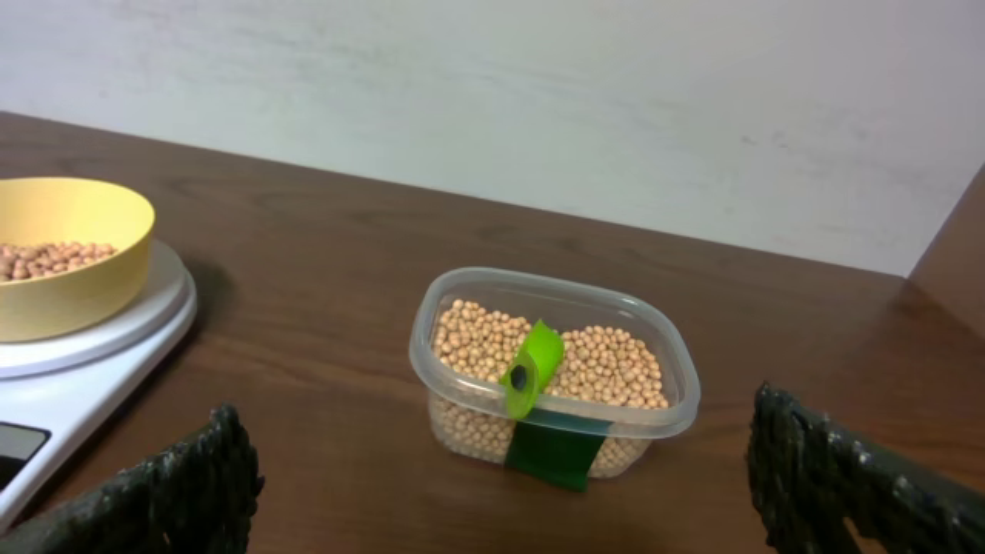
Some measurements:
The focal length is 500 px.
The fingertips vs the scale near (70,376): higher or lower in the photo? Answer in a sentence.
In the photo, the fingertips appear lower than the scale near (70,376).
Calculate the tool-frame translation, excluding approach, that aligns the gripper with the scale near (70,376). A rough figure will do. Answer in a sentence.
It's 22 cm left and 9 cm down.
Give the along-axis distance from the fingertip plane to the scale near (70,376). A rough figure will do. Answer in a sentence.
I'd say 14 cm.
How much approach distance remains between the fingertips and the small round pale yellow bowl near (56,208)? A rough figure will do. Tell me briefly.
About 22 cm, forward only.
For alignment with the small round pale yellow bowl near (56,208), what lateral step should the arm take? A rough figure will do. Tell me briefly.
27 cm left, approximately.
